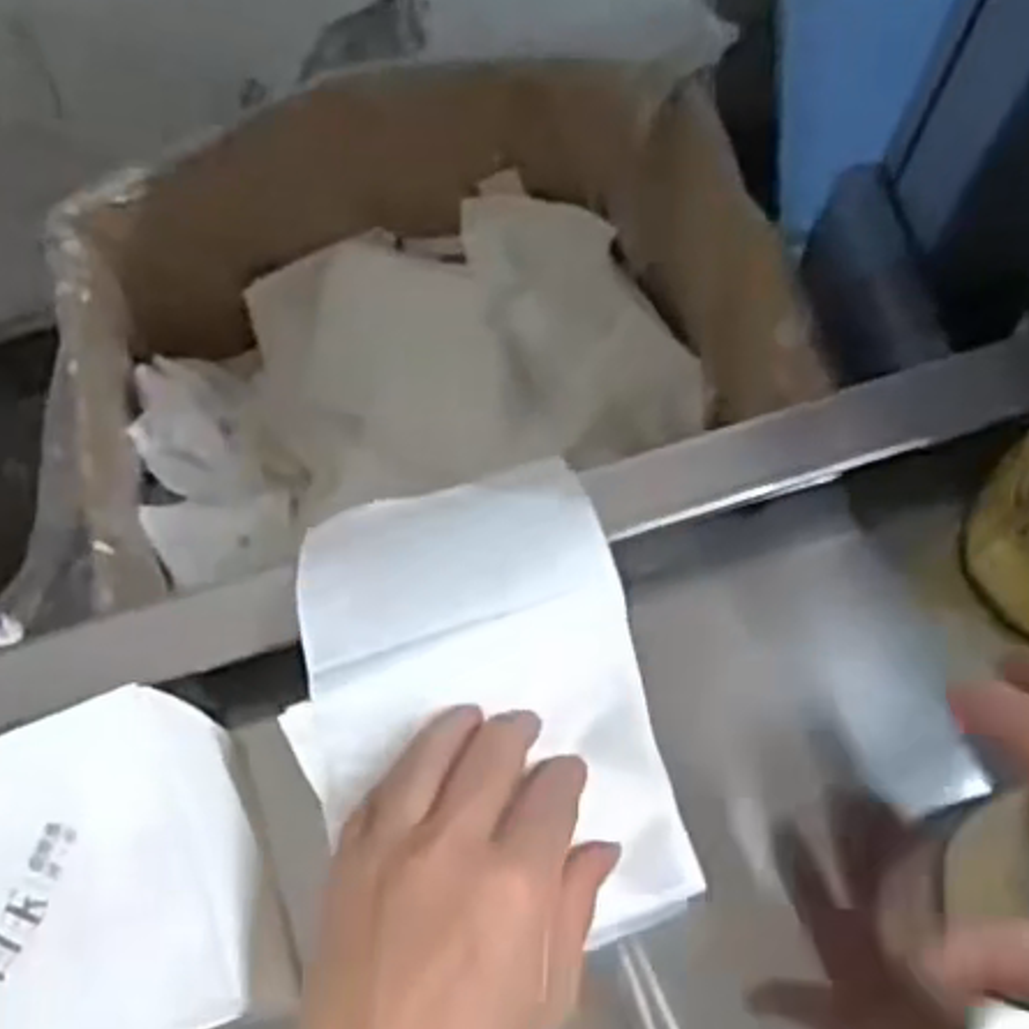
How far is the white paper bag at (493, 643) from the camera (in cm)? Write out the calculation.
Opposite edges: (465, 485), (591, 944)
Real size ≈ 17.6 cm
Apparent size = √((591 - 465)² + (944 - 485)²) = 476 px
Focal length ≈ 1320 px
Depth = focal length · real size / apparent size = 1320 · 17.6 / 476 = 48.8 cm
